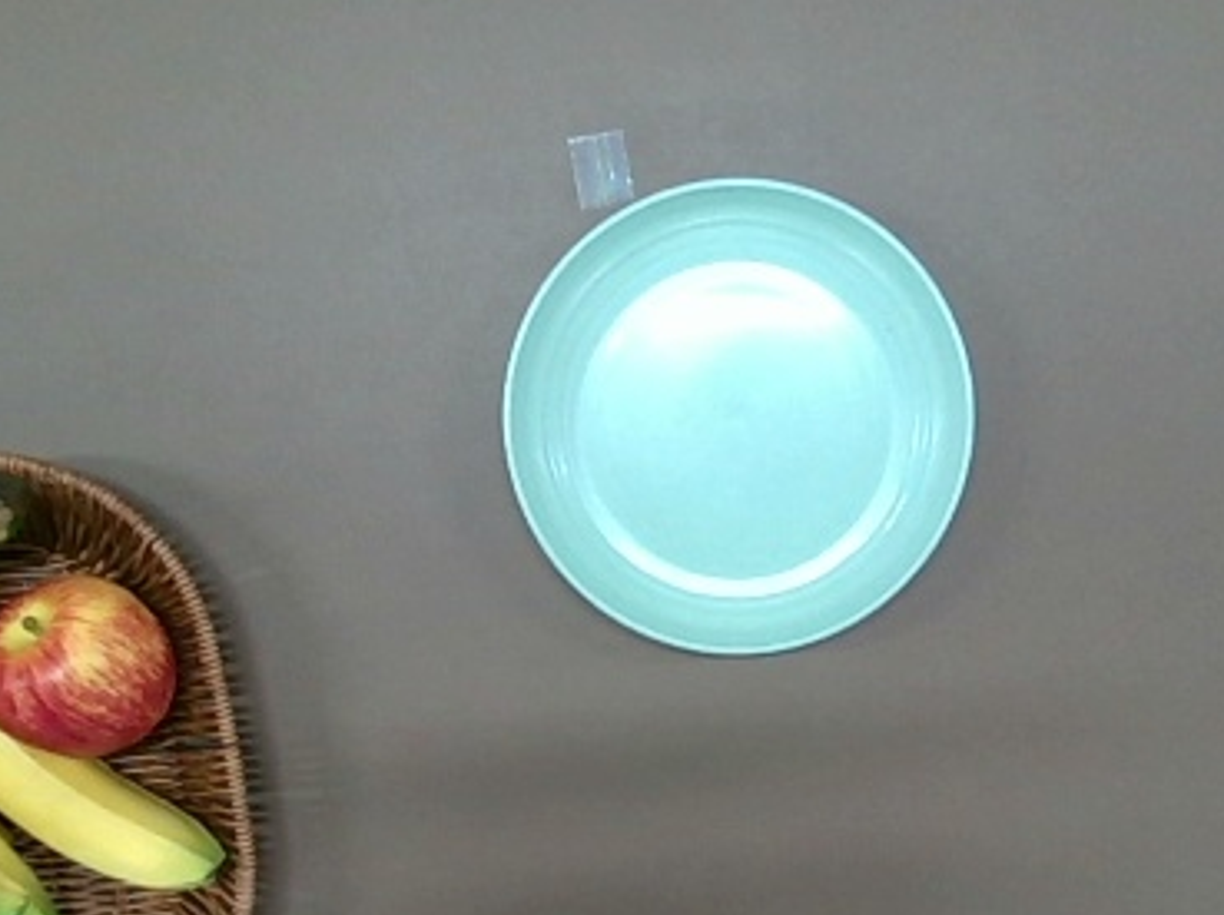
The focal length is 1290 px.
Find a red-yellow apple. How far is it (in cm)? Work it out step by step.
Pixel: (74, 674)
Opposite edges: (10, 604), (141, 735)
Size in the image = √((141 - 10)² + (735 - 604)²) = 185 px
True size ≈ 7.5 cm
Depth = focal length × true size / size in the image = 1290 × 7.5 / 185 = 52.3 cm
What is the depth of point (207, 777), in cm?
58.2
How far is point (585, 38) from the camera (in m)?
0.54
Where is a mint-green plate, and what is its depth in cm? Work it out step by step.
Pixel: (738, 379)
Opposite edges: (739, 180), (739, 654)
Size in the image = 654 - 180 = 474 px
True size ≈ 19.9 cm
Depth = focal length × true size / size in the image = 1290 × 19.9 / 474 = 54.2 cm
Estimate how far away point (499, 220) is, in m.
0.55
